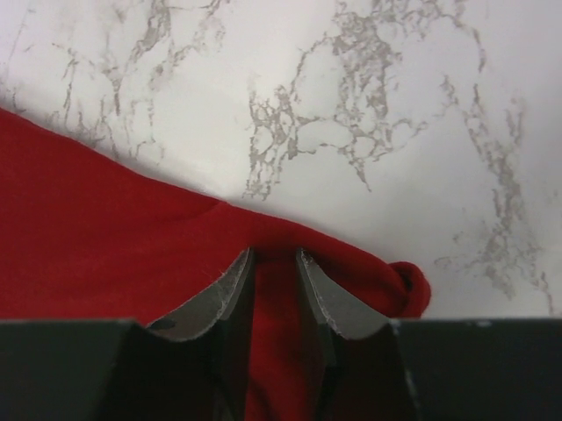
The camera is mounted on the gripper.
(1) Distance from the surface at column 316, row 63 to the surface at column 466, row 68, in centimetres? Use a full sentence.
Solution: The distance of the surface at column 466, row 68 from the surface at column 316, row 63 is about 6.2cm.
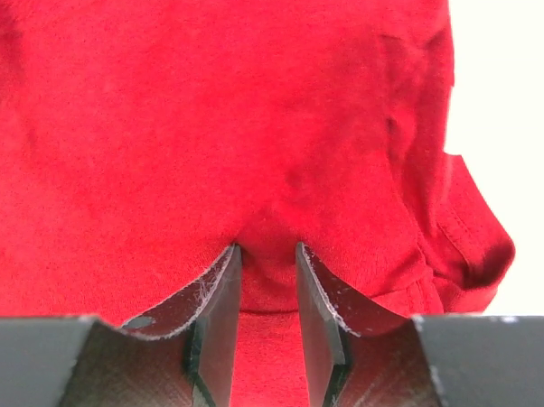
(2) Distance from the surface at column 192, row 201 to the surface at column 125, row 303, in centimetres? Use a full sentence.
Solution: The distance of the surface at column 125, row 303 from the surface at column 192, row 201 is about 5.3cm.
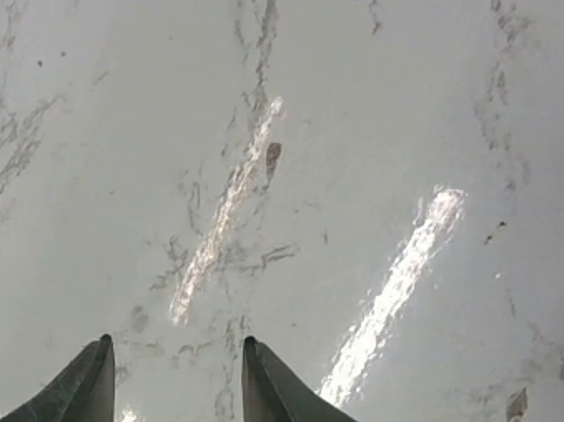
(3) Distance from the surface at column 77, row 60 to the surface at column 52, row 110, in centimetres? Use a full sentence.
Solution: The distance of the surface at column 52, row 110 from the surface at column 77, row 60 is about 3.3cm.
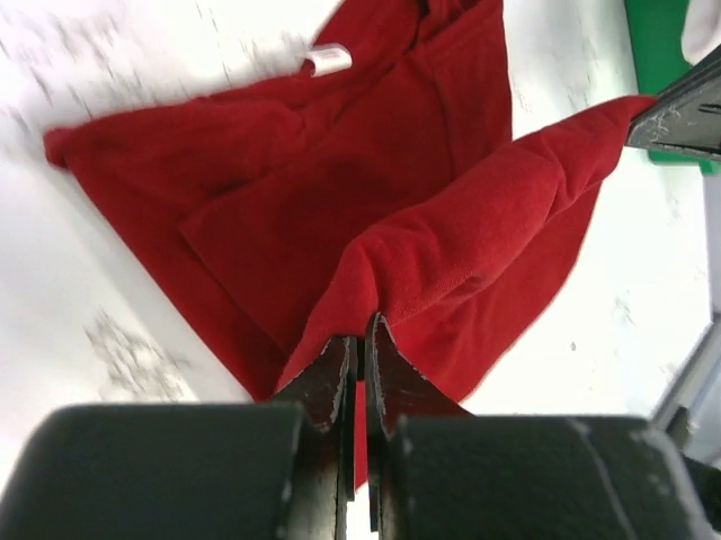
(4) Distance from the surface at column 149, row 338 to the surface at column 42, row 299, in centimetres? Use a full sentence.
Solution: The distance of the surface at column 42, row 299 from the surface at column 149, row 338 is about 4.4cm.
